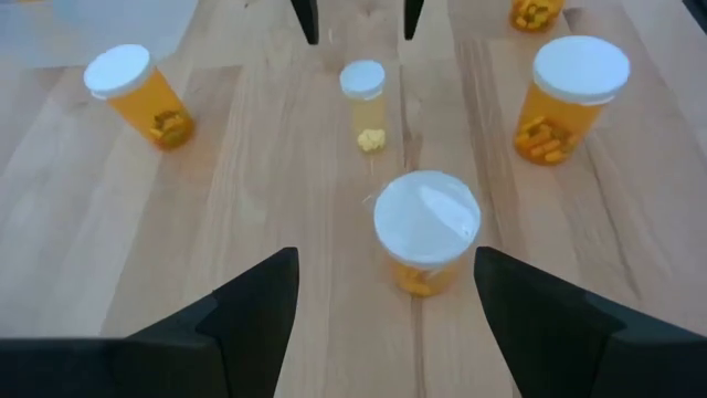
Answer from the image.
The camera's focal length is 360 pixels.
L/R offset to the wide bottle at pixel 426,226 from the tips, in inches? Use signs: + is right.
0.8

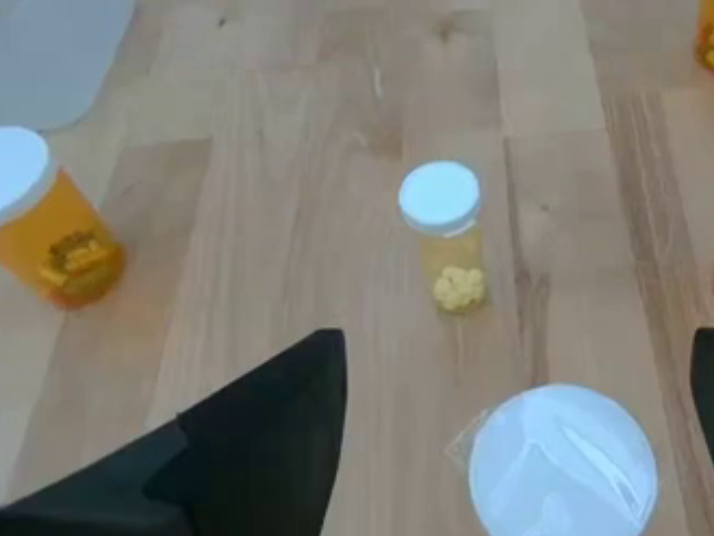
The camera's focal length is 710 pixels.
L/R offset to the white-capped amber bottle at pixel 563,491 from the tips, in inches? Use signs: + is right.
0.6

